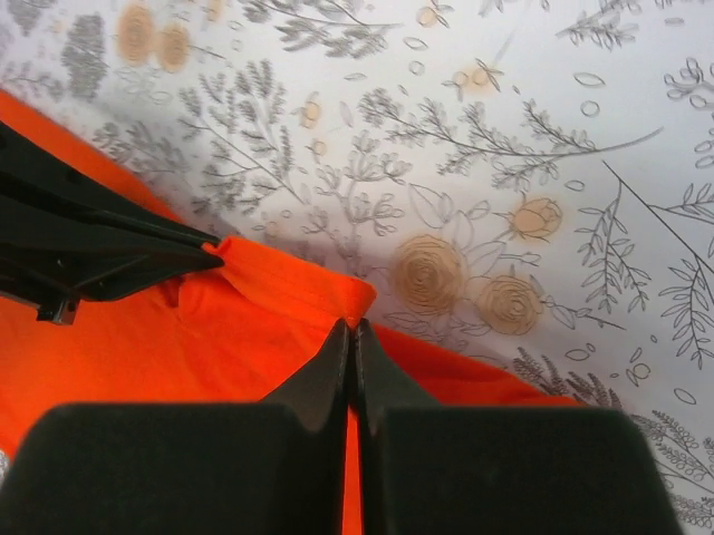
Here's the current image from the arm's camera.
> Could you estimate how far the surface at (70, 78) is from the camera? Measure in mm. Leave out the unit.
336
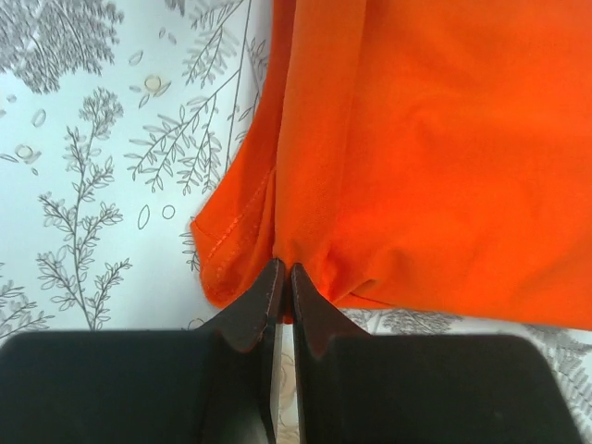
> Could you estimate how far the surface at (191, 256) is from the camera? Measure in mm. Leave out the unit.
170
